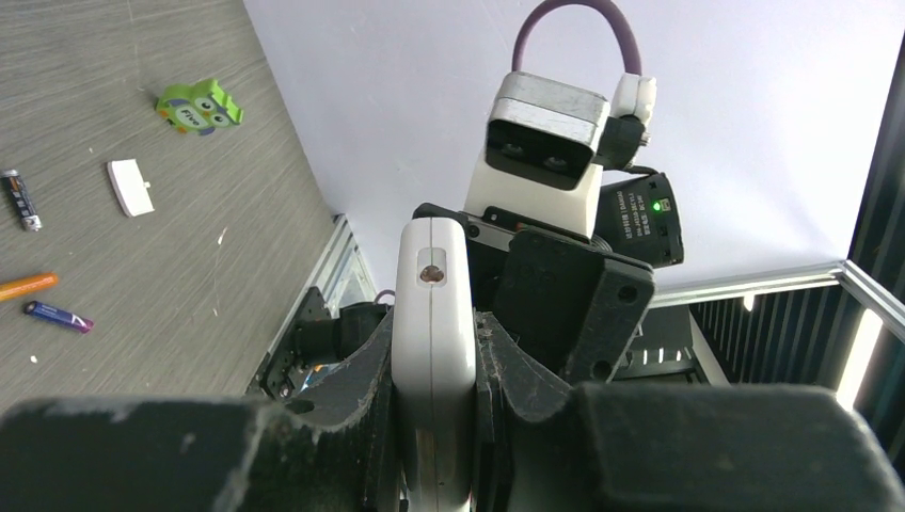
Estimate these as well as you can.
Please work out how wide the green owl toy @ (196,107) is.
About 75 millimeters
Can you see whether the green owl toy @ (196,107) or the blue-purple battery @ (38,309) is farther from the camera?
The green owl toy
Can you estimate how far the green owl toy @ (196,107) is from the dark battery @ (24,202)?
About 184 millimeters
